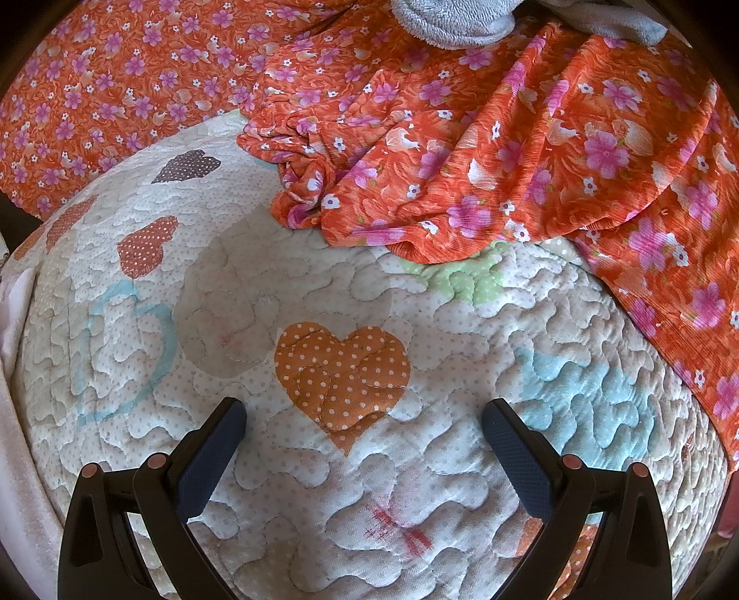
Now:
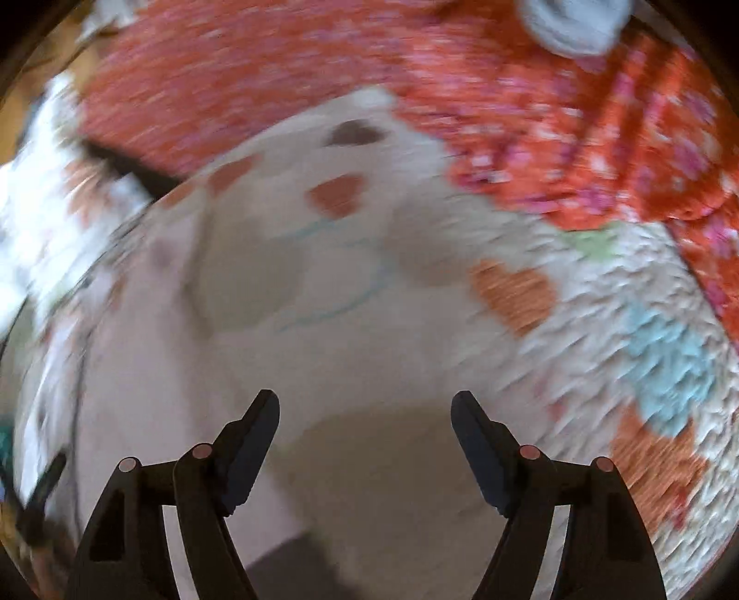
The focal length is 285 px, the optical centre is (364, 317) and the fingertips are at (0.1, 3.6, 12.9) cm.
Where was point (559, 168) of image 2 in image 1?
[419, 183]
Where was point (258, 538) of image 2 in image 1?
out of view
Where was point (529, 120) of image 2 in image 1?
[384, 130]
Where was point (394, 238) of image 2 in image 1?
[191, 301]
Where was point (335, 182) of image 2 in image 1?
[150, 227]
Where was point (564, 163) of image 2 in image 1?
[427, 176]
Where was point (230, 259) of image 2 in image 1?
[43, 330]
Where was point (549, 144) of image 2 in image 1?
[407, 155]
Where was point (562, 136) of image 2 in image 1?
[426, 144]
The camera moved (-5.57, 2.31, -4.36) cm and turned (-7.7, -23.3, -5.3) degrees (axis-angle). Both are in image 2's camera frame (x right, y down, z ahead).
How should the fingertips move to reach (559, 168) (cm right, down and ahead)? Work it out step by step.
In image 1: (419, 183)
Lens distortion: too large to triangulate
Depth ≈ 16.4 cm
Right of the camera ≈ 15.5 cm
Down from the camera ≈ -11.9 cm
From the fingertips = (right, down, depth) - fingertips = (15.5, -11.9, 16.4) - (0.1, 3.6, 12.9) = (15.4, -15.5, 3.5) cm
Would closing now pinch that exact spot? no
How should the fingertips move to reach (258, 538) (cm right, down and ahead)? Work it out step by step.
In image 1: out of view, so can't triangulate
Depth ≈ 11.8 cm
Right of the camera ≈ -6.2 cm
Down from the camera ≈ 12.7 cm
From the fingertips = (right, down, depth) - fingertips = (-6.2, 12.7, 11.8) - (0.1, 3.6, 12.9) = (-6.3, 9.1, -1.1) cm
Would closing now pinch that exact spot? no
